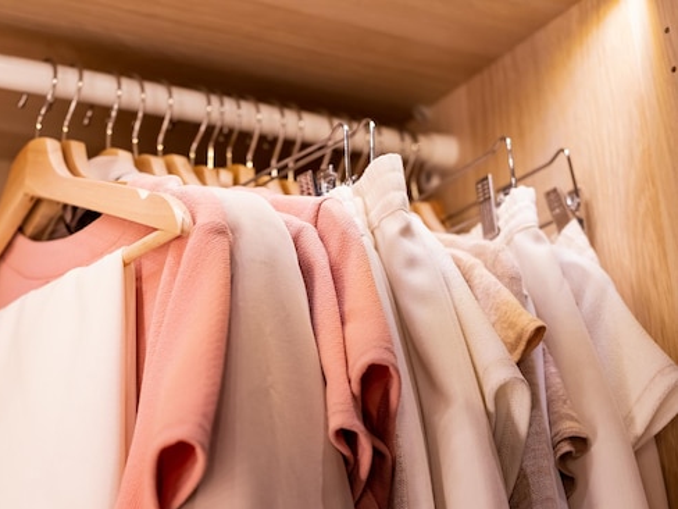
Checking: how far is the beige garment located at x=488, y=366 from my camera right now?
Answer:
about 1.8 meters
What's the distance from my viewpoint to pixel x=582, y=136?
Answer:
about 2.2 meters
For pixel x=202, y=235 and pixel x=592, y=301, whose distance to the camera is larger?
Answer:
pixel x=592, y=301
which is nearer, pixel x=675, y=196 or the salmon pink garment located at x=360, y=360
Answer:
the salmon pink garment located at x=360, y=360
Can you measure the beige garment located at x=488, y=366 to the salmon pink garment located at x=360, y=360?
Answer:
about 0.2 meters
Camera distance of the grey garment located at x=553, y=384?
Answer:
about 1.9 meters
